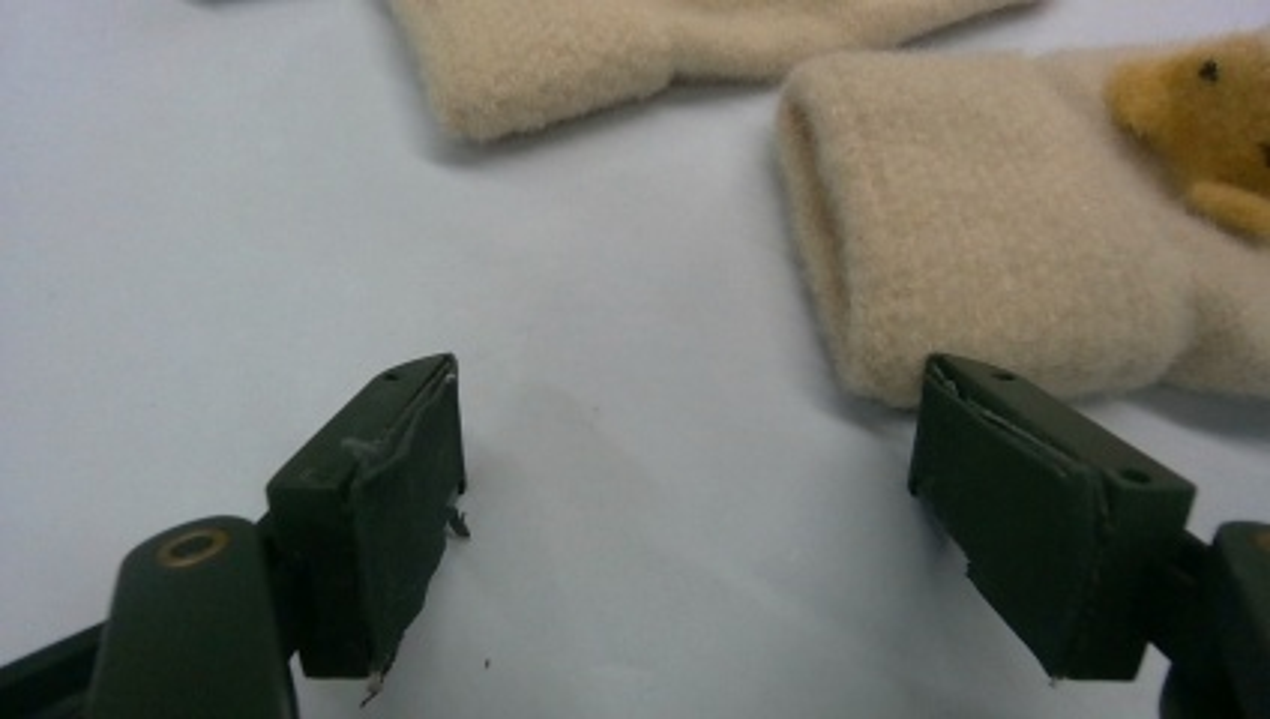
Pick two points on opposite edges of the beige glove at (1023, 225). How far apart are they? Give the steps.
Real size ≈ 7.1 cm
Endpoints: (794, 231), (1201, 221)
Size in pixels = √((1201 − 794)² + (231 − 221)²) = 407 px
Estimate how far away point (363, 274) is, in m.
0.12
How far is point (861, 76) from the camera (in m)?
0.12
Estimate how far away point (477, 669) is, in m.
0.09
